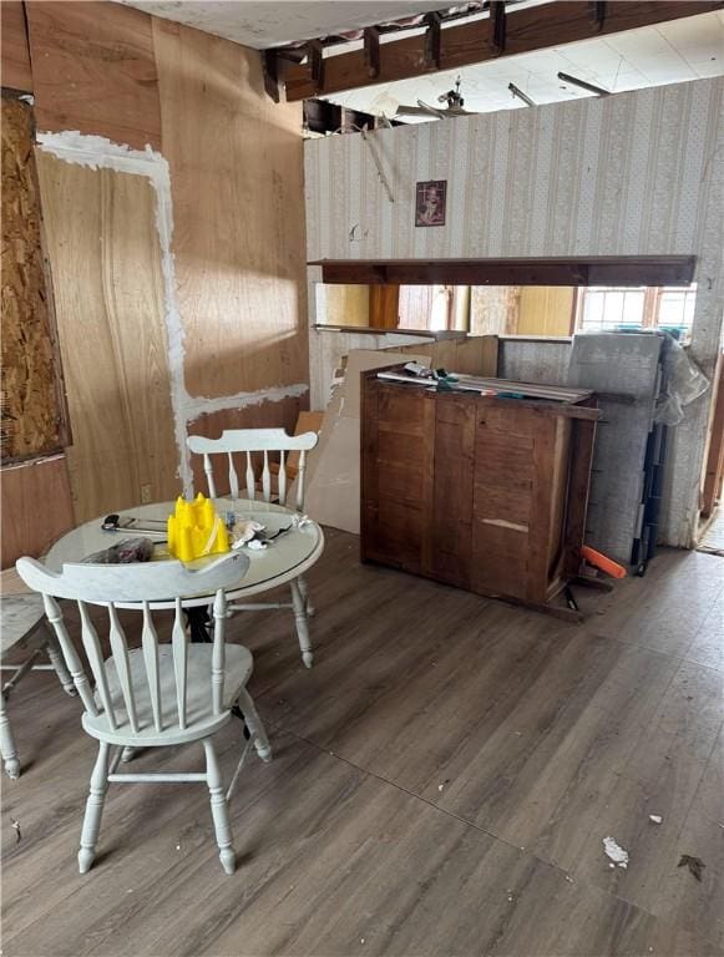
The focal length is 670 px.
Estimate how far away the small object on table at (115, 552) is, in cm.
205.1
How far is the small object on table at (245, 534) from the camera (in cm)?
225.8
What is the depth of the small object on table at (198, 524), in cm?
209.2
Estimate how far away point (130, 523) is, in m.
2.381
